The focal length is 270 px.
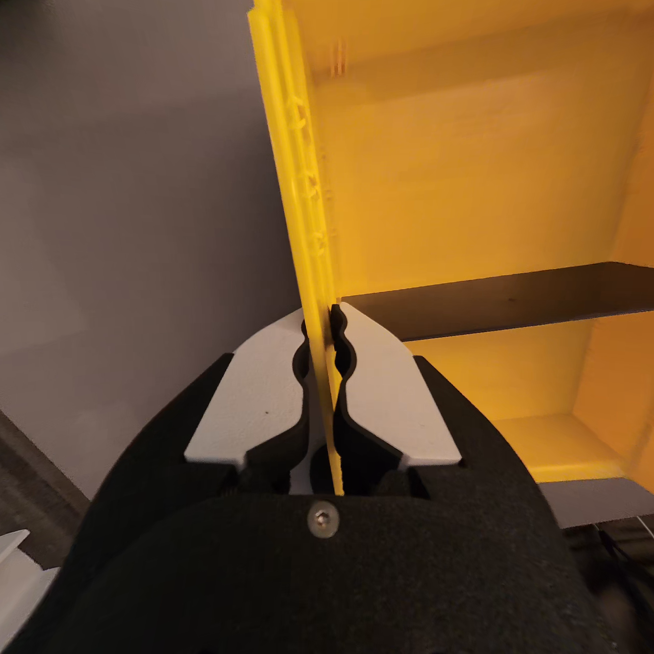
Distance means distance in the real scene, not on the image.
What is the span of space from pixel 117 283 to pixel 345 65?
0.206m

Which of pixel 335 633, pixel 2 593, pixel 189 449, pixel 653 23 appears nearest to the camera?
pixel 335 633

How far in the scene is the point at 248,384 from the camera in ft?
0.270

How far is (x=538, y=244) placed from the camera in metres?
0.180

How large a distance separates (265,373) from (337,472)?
0.298 feet

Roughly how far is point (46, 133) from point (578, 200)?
0.331 metres

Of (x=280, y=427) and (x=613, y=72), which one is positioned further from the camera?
(x=613, y=72)

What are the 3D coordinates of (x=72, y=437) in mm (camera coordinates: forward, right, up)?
(265, -246, -106)

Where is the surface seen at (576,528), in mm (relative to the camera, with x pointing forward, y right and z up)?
(345, 314, -253)

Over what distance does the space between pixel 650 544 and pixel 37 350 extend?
2.097 ft

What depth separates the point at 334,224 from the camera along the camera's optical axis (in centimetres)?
18.0

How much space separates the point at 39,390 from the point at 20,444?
164.7 centimetres

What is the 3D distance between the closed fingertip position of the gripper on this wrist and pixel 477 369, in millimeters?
149

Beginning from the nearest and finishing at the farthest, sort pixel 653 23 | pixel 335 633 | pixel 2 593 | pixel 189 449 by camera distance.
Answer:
pixel 335 633 → pixel 189 449 → pixel 653 23 → pixel 2 593

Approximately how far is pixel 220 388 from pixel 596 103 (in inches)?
9.43

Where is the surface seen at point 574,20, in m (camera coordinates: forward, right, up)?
(0.138, 0.125, 0.154)

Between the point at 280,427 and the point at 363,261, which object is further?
the point at 363,261

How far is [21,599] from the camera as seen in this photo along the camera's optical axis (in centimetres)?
152.0

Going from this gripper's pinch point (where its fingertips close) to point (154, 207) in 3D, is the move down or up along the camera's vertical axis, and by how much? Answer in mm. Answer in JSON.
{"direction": "up", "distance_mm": 72}

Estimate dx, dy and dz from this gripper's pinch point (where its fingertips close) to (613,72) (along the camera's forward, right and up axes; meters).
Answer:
(0.002, 0.154, 0.127)

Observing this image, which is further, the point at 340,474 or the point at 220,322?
the point at 220,322

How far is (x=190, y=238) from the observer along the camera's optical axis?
7.52 inches

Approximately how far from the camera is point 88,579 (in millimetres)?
45

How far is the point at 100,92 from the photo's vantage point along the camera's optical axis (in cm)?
16.0

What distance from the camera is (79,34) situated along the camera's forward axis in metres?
0.150

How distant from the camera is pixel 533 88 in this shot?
149mm

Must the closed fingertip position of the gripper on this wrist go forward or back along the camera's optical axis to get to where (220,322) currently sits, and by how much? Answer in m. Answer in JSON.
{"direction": "forward", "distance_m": 0.071}
